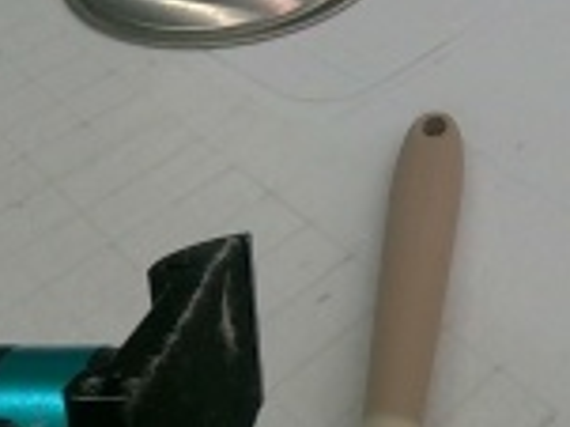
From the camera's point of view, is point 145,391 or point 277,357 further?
point 277,357

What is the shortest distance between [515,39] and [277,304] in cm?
14.9

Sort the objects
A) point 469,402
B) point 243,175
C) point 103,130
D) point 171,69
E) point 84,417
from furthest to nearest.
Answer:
1. point 171,69
2. point 103,130
3. point 243,175
4. point 469,402
5. point 84,417

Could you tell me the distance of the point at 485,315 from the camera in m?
0.225

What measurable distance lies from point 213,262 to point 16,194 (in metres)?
0.214

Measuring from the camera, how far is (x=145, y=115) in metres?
0.310

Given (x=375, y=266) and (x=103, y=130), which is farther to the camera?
(x=103, y=130)

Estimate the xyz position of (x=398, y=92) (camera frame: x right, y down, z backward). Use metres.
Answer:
(0.042, -0.044, -0.298)

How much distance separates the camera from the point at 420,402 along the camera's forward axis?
0.191 m

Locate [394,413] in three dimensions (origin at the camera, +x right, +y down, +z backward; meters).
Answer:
(0.026, 0.047, -0.187)

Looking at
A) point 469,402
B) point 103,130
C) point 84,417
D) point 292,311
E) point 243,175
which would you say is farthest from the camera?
point 103,130

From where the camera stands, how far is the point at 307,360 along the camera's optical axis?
0.735 ft

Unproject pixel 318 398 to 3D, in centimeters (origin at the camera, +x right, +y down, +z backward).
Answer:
(0.9, 4.9, -21.5)

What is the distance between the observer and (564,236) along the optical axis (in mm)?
240

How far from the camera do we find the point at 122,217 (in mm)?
274

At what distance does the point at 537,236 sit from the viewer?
9.50 inches

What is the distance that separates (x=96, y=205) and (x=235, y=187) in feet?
0.149

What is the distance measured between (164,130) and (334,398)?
0.129 metres

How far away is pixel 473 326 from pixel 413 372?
0.035m

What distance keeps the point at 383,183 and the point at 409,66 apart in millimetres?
64

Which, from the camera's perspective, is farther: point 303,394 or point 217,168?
point 217,168

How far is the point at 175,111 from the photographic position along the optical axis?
0.309 meters

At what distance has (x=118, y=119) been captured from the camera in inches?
12.21
